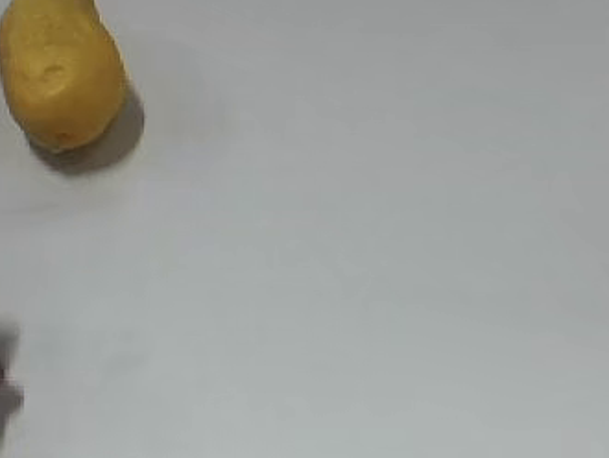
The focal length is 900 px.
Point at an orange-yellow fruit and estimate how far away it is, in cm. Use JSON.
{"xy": [63, 63], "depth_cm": 42.2}
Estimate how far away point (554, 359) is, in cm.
40.5
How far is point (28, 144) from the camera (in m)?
0.469
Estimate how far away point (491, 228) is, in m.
0.452
